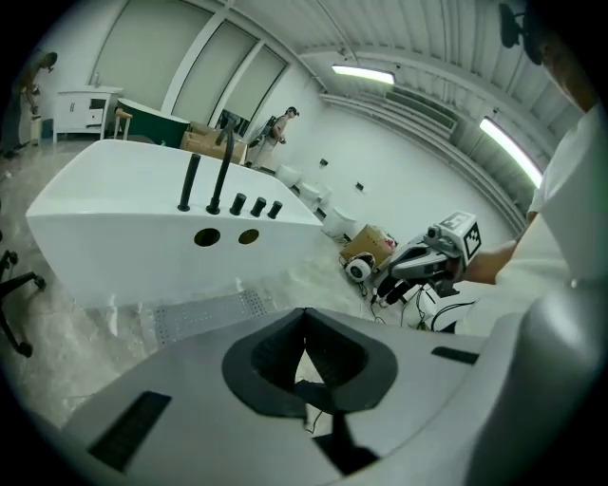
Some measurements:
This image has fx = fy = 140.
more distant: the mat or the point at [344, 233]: the point at [344, 233]
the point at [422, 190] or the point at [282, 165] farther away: the point at [282, 165]
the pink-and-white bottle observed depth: no pink-and-white bottle in this image
